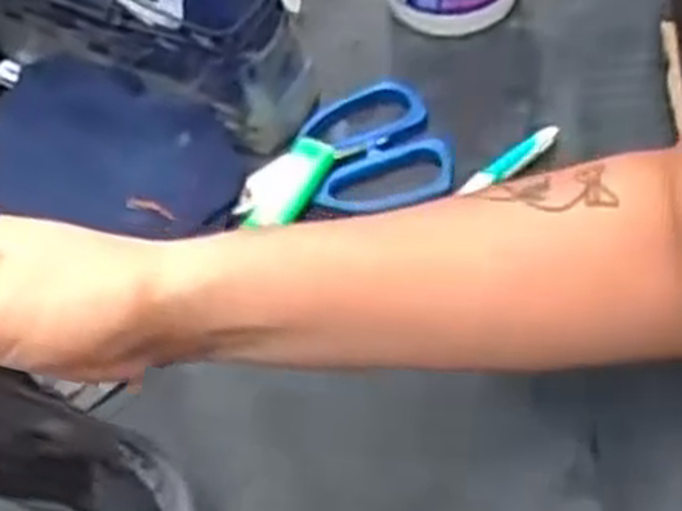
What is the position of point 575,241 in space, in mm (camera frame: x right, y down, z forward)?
(84, -5, 389)

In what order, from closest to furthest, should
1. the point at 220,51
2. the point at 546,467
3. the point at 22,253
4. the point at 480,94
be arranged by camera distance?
the point at 22,253 < the point at 546,467 < the point at 220,51 < the point at 480,94

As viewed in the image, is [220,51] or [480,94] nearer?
[220,51]

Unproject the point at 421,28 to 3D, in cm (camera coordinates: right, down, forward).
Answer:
(4.7, -13.2, 62.3)

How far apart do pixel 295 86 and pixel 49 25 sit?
13.8cm

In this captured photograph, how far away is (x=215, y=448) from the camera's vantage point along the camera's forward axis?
49.4 centimetres

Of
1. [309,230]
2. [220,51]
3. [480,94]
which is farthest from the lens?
[480,94]

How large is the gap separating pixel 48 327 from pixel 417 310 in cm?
12.6

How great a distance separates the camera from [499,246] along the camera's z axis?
15.41 inches

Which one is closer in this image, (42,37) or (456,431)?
(456,431)

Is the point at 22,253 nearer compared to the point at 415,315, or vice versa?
the point at 22,253

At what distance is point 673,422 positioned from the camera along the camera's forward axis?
0.48 metres

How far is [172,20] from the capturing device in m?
0.54

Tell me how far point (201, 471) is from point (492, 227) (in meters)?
0.18

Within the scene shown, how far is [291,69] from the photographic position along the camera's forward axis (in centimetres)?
57.2

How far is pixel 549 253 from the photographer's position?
0.39 meters

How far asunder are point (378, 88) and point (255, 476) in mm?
228

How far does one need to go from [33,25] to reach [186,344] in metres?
0.30

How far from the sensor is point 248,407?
503 mm

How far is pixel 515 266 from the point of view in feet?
1.28

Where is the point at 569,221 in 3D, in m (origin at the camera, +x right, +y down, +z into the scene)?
(0.083, -0.012, 0.392)

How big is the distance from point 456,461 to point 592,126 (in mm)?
215

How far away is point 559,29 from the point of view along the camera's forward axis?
0.61 m
